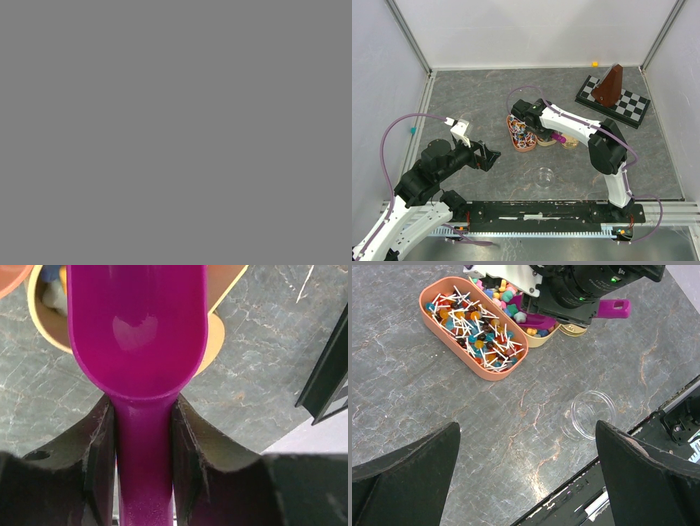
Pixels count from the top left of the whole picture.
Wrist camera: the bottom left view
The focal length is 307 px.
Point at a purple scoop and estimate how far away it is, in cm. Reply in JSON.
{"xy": [136, 312], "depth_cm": 15.0}
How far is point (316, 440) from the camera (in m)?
0.562
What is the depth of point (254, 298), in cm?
25.8
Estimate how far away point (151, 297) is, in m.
0.150
